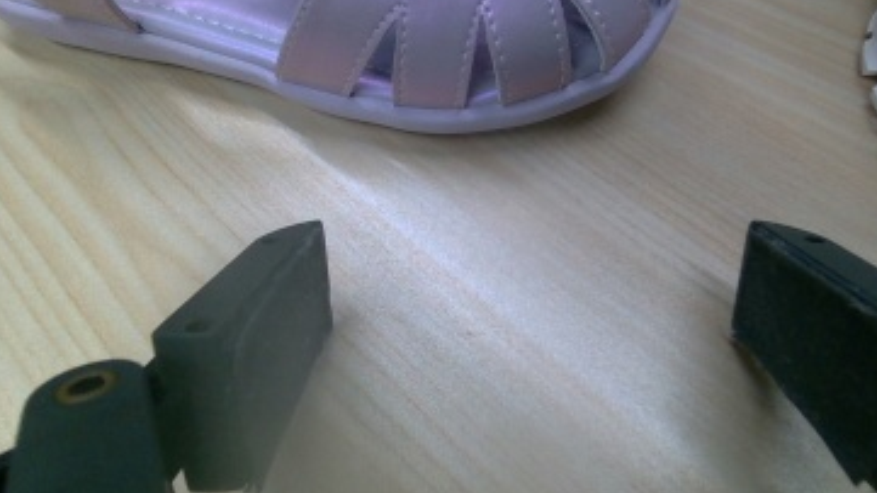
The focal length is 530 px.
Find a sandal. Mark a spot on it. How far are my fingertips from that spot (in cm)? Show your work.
Where the fingertips would meet: pixel (526, 251), depth ≈ 11.2 cm
Sandal: pixel (419, 30), depth ≈ 10.4 cm
Ahead = object depth − fingertip depth = 10.4 − 11.2 = -0.8 cm
Right of the fingertips ≈ -2.2 cm
Down from the fingertips ≈ -4.4 cm
Total distance = √(ahead² + right² + down²) = √((-0.8)² + (-2.2)² + (-4.4)²) = 5.0 cm
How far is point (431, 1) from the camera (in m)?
0.10
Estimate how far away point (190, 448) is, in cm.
6.2
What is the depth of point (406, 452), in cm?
9.2
